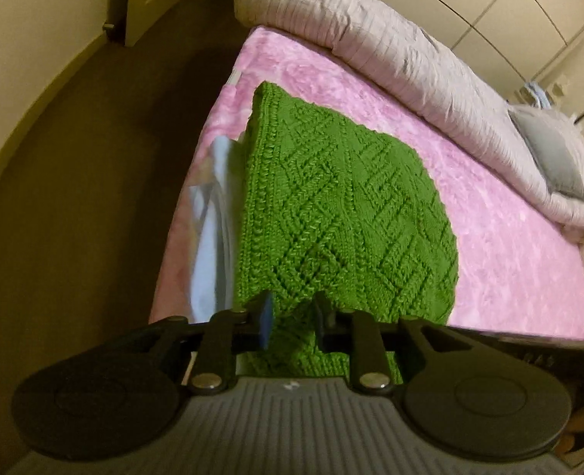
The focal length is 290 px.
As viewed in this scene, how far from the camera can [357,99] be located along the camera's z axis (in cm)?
51.1

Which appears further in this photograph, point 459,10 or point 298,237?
point 459,10

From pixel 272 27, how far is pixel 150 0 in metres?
0.98

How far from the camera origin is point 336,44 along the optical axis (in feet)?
1.65

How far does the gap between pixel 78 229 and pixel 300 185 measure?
77.4 cm

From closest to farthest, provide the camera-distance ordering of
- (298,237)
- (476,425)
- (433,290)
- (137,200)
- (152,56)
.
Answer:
(476,425) < (298,237) < (433,290) < (137,200) < (152,56)

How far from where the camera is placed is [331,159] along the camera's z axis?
0.22 m

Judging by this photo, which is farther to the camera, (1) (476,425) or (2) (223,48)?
(2) (223,48)

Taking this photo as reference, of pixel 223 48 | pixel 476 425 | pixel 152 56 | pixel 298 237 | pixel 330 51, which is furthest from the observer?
pixel 223 48

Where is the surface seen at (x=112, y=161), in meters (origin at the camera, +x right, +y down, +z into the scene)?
(-0.573, -0.238, 0.769)

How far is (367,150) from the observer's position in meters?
0.25

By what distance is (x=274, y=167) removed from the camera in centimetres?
19.6

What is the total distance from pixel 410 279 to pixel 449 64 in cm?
87.9

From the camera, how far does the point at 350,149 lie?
24.0 centimetres

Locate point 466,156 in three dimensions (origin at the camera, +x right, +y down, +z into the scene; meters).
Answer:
(0.473, -0.215, 0.652)

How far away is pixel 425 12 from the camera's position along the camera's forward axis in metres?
1.26

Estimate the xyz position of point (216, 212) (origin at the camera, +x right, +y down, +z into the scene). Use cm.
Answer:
(-5.4, -1.7, 20.0)

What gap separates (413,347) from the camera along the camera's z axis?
7.6 cm

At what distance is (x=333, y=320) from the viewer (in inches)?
4.11

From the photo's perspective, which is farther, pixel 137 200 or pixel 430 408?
pixel 137 200

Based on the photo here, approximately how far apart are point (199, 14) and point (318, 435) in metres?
1.83

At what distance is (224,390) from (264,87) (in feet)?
0.77

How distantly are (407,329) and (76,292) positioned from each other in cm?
82.1
